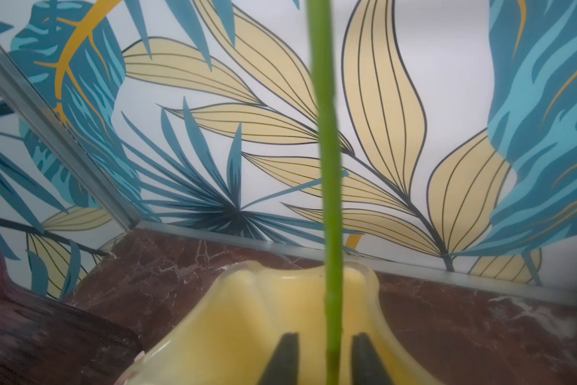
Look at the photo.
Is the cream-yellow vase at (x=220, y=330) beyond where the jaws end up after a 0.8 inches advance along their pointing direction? yes
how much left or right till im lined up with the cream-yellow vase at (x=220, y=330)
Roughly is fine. 2 inches left
